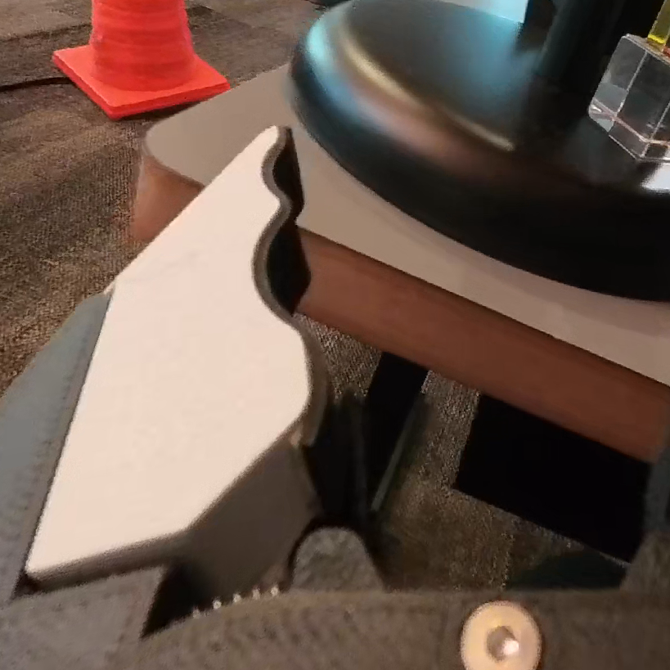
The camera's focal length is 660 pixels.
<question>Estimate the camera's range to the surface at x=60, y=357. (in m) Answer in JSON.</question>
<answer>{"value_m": 0.093}</answer>
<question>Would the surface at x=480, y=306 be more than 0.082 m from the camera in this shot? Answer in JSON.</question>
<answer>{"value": true}</answer>
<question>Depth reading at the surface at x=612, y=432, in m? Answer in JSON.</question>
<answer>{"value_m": 0.208}</answer>
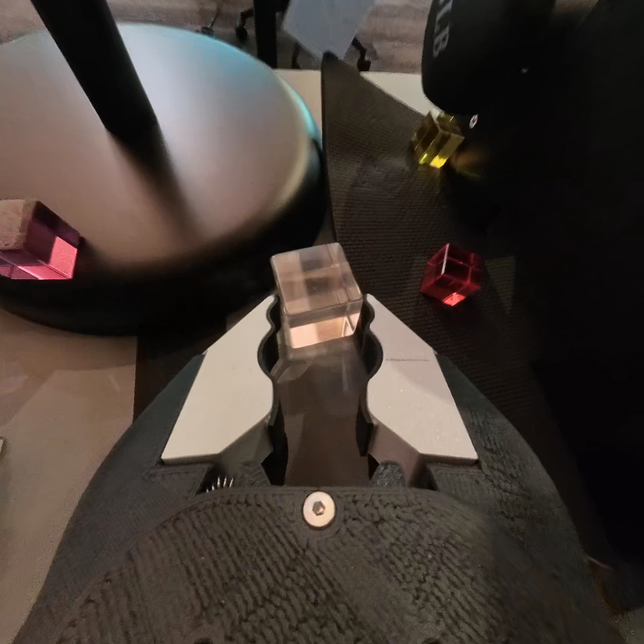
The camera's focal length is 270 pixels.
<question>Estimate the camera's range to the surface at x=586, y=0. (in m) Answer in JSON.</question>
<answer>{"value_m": 0.126}</answer>
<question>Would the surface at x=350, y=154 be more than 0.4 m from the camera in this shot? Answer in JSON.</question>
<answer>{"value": false}</answer>
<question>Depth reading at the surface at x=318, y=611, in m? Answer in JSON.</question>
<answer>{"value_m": 0.039}</answer>
